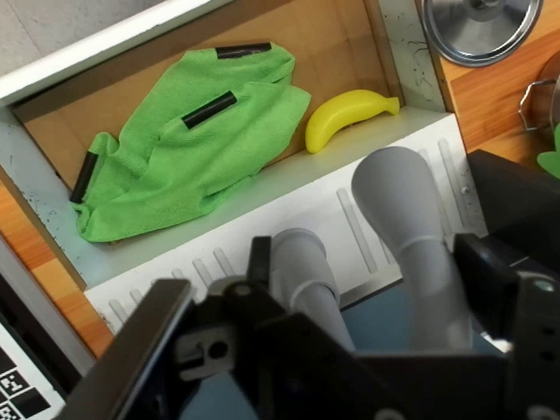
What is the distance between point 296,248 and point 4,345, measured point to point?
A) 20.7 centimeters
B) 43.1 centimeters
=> A
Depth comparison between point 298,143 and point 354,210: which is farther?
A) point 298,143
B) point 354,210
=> A
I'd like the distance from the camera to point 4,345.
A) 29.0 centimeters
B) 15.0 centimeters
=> A
